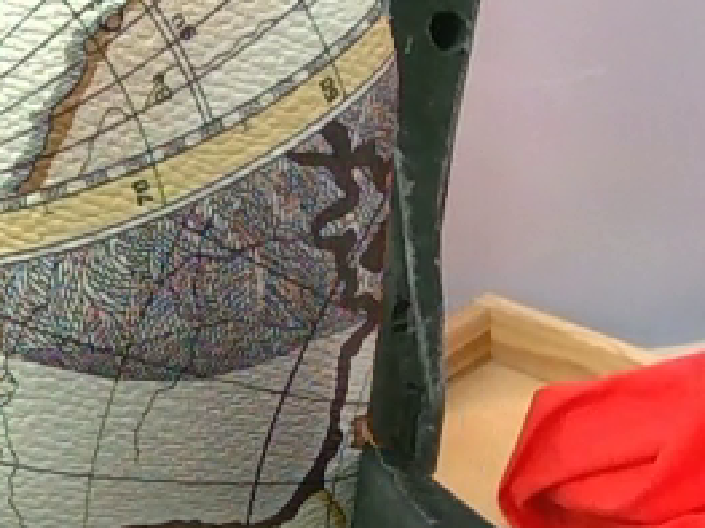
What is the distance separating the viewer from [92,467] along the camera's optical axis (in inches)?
4.73

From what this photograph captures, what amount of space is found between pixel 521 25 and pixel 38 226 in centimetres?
66.1

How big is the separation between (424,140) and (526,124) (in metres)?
0.608

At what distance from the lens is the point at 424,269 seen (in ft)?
0.547

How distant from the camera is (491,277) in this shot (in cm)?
82.7

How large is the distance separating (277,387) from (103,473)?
23mm

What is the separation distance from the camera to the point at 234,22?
0.113 m

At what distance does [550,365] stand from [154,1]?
68.0 cm

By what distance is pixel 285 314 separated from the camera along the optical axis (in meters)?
0.123

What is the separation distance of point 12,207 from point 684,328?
81.8 centimetres

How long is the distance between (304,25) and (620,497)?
49.1cm

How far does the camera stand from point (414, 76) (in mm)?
187

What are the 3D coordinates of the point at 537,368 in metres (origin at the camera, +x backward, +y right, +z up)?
(-0.775, 0.129, -0.075)

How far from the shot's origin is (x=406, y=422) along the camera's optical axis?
0.159 meters

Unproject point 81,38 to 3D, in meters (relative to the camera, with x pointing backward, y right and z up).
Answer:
(-0.108, -0.028, 0.023)

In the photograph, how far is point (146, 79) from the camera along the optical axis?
11.1 centimetres

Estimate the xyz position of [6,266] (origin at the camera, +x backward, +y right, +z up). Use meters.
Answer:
(-0.112, -0.038, 0.000)

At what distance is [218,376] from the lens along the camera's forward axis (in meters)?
0.122
